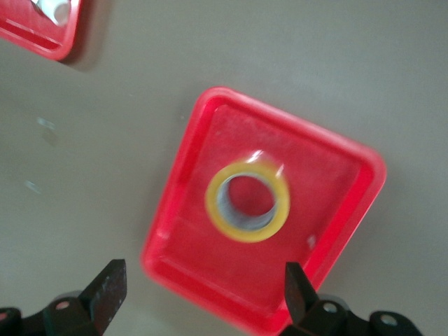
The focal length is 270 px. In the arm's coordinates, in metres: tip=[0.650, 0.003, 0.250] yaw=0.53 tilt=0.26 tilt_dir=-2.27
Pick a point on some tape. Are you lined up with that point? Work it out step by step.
Tape: pixel (240, 227)
Where the gripper would land: (257, 176)
Error right in the picture ≈ -0.018 m
Error up in the picture ≈ -0.065 m
Picture right, in the arm's axes = (cos(yaw), sin(yaw)) = (cos(0.53), sin(0.53)) = (0.863, 0.506)
Picture up, in the arm's axes = (-sin(yaw), cos(yaw)) = (-0.506, 0.863)
Move = error right × picture right + error up × picture up = -0.018 × (0.863, 0.506) + (-0.065) × (-0.506, 0.863) = (0.017, -0.065) m
New position = tip + move = (0.650, 0.003) + (0.017, -0.065) = (0.667, -0.062) m
Length of the move = √(0.017² + (-0.065)²) = 0.067 m
Lined up (within 0.02 m)? 0.067 ≥ 0.02, so no
